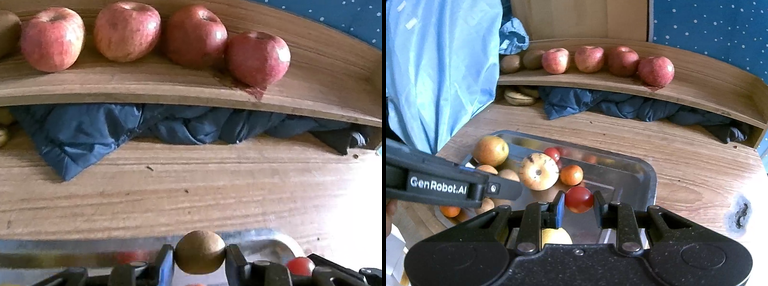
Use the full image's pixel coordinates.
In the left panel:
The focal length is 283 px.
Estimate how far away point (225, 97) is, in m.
0.27
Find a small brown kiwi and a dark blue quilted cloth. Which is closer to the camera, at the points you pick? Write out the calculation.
Small brown kiwi: pixel (200, 251), depth ≈ 13.6 cm
Dark blue quilted cloth: pixel (129, 129), depth ≈ 26.5 cm
Comparison: 13.6 < 26.5
Answer: small brown kiwi
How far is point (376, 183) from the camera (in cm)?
37.1
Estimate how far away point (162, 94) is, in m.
0.25
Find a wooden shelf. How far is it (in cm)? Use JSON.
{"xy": [136, 91], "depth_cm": 24.1}
